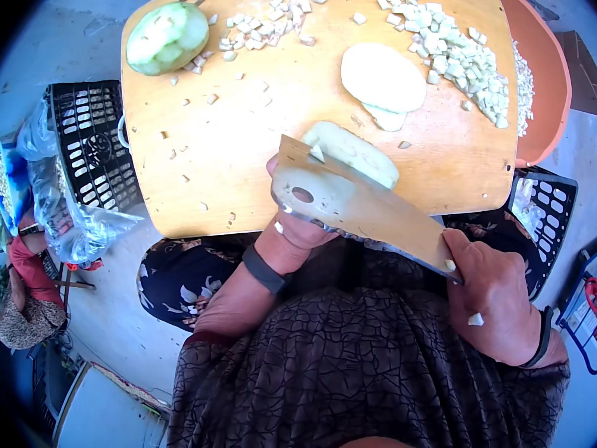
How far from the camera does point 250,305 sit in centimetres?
25.6

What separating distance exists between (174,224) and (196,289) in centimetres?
11.6

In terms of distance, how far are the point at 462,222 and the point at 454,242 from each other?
20.2cm

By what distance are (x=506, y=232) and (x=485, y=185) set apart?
8.3 cm

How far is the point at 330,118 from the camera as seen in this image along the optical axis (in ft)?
0.806

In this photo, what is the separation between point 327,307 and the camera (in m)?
0.235

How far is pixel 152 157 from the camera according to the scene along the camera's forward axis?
273 millimetres

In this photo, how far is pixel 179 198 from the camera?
30.2 cm

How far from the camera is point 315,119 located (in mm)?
249

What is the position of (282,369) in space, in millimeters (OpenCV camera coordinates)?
(-17, 132, 179)

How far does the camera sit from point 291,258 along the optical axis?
0.839 ft

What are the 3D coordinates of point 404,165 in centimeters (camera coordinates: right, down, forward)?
(13.5, -7.6, 26.7)

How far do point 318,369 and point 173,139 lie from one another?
317 mm

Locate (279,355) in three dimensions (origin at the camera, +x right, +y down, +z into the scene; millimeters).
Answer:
(-20, 126, 194)

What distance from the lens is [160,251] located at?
27.6cm

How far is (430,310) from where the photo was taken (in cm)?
21.5
